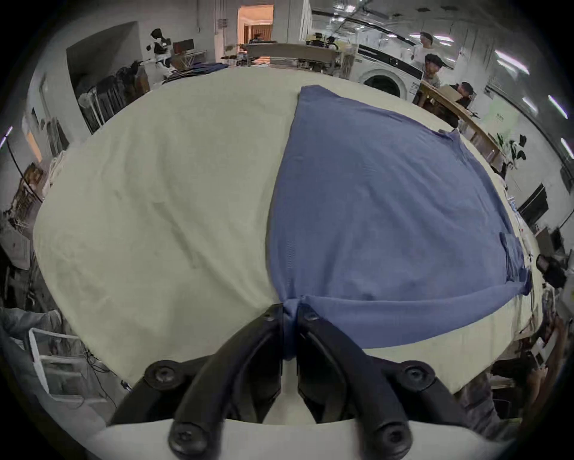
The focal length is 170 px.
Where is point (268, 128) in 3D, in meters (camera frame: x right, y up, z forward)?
(-0.027, 0.143, 0.211)

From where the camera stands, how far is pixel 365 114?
29.2cm

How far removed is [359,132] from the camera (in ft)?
0.780

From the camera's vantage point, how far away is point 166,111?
0.825 feet

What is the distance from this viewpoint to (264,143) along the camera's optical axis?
7.54 inches

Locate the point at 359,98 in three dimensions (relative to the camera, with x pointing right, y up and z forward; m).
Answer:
(0.211, 0.387, 0.373)

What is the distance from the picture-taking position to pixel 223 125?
8.28 inches

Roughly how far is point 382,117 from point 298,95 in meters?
0.197

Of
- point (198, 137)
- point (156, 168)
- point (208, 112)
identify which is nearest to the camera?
point (156, 168)

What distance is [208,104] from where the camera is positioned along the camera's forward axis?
0.260 metres

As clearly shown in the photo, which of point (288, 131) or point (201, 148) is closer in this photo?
point (201, 148)

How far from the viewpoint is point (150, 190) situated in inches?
5.70

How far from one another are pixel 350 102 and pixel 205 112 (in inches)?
12.34

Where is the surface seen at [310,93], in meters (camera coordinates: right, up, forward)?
(0.052, 0.306, 0.298)

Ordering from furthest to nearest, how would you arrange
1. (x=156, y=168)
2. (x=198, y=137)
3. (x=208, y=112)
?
1. (x=208, y=112)
2. (x=198, y=137)
3. (x=156, y=168)

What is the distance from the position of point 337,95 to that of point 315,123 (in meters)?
0.187

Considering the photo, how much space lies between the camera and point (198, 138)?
0.624 feet

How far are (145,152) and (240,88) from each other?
0.975 ft

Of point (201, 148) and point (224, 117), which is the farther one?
point (224, 117)

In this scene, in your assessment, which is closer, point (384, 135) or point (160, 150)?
point (160, 150)

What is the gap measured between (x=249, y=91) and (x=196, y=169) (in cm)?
29.0

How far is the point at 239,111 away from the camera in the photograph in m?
0.237
